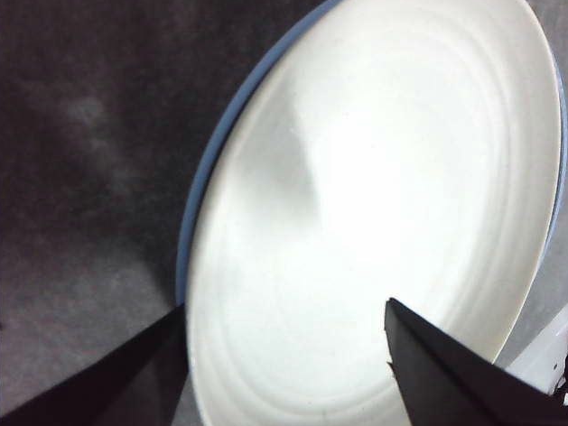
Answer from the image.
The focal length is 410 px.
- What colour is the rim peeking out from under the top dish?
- The rim underneath is blue.
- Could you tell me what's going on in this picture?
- A close-up view shows a round, shallow dish with another rim just beneath it on a dark, mottled surface, with dark gripper fingers reaching in from the bottom edge.
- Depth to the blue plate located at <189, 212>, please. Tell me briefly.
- Maybe 142 mm.
